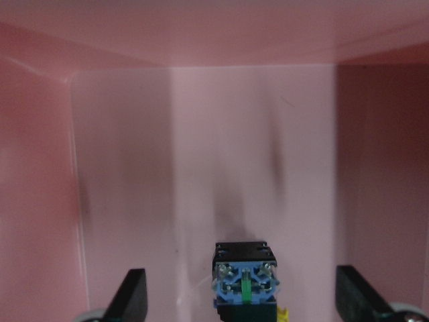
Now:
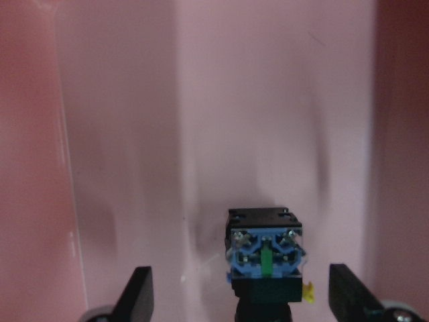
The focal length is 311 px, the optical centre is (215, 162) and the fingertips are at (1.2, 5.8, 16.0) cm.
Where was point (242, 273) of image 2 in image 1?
[225, 300]
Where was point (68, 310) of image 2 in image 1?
out of view
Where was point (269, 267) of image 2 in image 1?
[248, 295]
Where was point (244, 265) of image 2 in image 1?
[228, 293]
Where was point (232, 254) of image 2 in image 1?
[217, 284]
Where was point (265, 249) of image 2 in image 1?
[245, 279]
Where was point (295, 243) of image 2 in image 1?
[270, 274]
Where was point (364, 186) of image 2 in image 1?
[330, 223]
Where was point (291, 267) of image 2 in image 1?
[267, 295]
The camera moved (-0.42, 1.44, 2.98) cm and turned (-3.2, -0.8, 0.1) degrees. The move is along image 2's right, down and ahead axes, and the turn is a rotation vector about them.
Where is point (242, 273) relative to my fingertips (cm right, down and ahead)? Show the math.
Same point in image 1: (225, 300)
Lens distortion: small
With the camera's turn undone = (225, 300) rotated by (3.2, 0.8, -0.1) degrees = (229, 280)
Disparity in x = 229 − 242 = -13 px
Pixels from centre = 229 − 215 = 14 px
Depth = (focal length × move right − pixels from centre × move ahead) / disparity = (311 × (-0.42) − 14 × 2.98) / (-13) = (-130.62 − 41.72) / (-13) = -172.34 / (-13) = 13.3 cm
Right of the camera = (x − centre x) × depth / focal length = (242 − 215) × 13.3 / 311 = 1.2 cm
Down from the camera = (y − centre y) × depth / focal length = (273 − 162) × 13.3 / 311 = 4.7 cm
Offset = (right, down, depth) − fingertips = (1.2, 4.7, 13.3) − (1.2, 5.8, 16.0) = (0.0, -1.1, -2.7) cm
Is that point where the fingertips would close? maybe
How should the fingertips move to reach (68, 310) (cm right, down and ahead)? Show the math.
Same point in image 1: out of view, so can't triangulate
Depth by eye ≈ 16.0 cm
Right of the camera = (x − centre x) × depth / focal length = (68 − 215) × 16.0 / 311 = -7.6 cm
Down from the camera = (y − centre y) × depth / focal length = (310 − 162) × 16.0 / 311 = 7.6 cm
Offset = (right, down, depth) − fingertips = (-7.6, 7.6, 16.0) − (1.2, 5.8, 16.0) = (-8.8, 1.8, 0.0) cm
Is that point where the fingertips would close? no
